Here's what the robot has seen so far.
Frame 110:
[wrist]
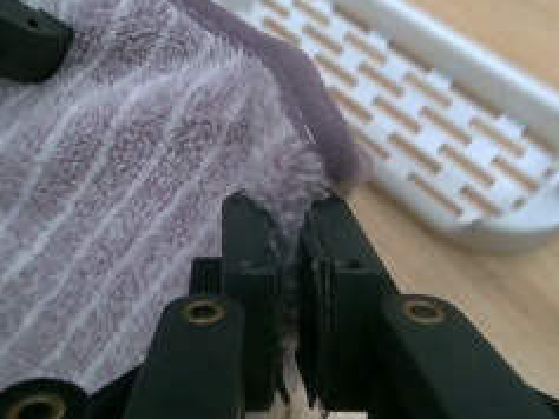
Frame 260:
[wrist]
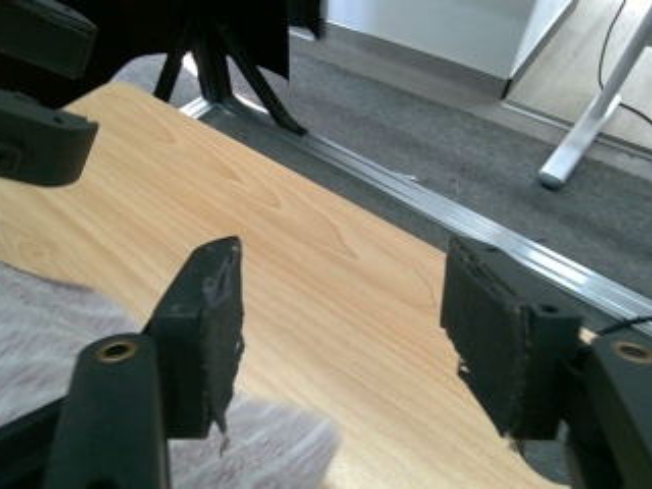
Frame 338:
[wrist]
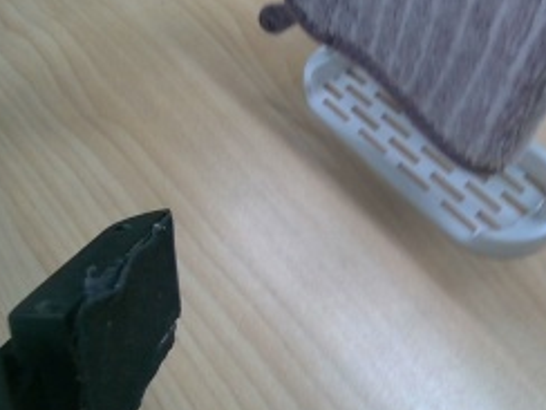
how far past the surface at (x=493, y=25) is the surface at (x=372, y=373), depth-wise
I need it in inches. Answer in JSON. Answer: {"value_in": 1.9}
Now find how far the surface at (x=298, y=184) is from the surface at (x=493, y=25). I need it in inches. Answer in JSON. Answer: {"value_in": 5.2}
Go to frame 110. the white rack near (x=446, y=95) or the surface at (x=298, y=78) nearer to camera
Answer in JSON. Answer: {"value": "surface at (x=298, y=78)"}
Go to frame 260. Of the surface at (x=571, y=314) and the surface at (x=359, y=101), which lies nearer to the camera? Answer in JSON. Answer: {"value": "surface at (x=571, y=314)"}
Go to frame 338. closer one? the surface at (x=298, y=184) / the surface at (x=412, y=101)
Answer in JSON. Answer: {"value": "surface at (x=412, y=101)"}
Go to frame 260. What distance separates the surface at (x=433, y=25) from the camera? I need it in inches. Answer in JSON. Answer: {"value_in": 56.9}
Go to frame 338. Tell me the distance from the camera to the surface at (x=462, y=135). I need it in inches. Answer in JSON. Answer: {"value_in": 6.9}
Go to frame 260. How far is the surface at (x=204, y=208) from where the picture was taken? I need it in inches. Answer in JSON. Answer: {"value_in": 15.2}
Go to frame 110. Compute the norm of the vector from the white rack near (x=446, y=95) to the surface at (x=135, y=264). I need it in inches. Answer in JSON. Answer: {"value_in": 5.5}
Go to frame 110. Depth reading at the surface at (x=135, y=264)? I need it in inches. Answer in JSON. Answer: {"value_in": 4.9}
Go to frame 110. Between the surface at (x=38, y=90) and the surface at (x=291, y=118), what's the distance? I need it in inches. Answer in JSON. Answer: {"value_in": 3.4}
